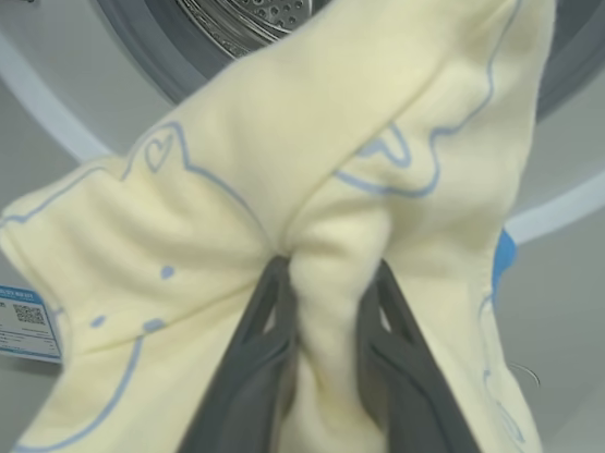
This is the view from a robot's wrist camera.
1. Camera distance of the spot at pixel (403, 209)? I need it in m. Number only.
0.101
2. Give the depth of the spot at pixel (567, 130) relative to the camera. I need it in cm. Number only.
32.4
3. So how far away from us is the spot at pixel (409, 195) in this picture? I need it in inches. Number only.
3.8
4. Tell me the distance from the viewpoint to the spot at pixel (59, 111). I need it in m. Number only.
0.343
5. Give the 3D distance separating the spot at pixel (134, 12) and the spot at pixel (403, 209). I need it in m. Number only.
0.258
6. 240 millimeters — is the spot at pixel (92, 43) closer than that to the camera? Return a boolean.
false
